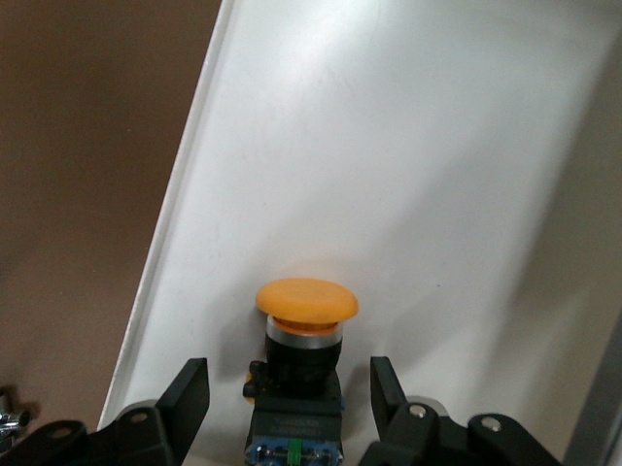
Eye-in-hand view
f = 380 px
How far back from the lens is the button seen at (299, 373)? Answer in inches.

6 in from the camera.

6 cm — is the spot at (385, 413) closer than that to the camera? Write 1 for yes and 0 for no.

0

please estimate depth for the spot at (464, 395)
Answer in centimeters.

That's 17 cm.

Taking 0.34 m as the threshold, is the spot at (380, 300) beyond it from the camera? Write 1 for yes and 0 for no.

0

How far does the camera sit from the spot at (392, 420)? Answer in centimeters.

The spot at (392, 420) sits about 11 cm away.

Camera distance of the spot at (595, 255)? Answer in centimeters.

It's about 16 cm away.

